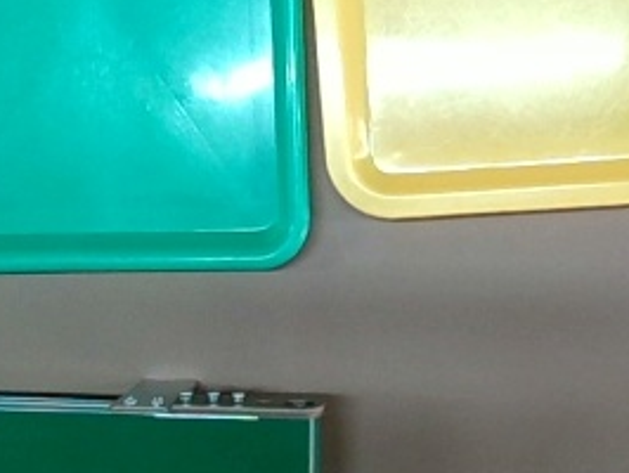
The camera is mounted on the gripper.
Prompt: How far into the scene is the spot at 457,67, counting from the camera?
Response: 0.534 m

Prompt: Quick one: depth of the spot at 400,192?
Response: 0.524 m

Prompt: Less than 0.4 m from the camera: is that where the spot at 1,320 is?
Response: no

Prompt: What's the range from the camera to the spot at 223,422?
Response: 0.503 m

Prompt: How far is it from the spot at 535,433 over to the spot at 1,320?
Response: 0.335 m

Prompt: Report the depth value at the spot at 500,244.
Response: 0.537 m

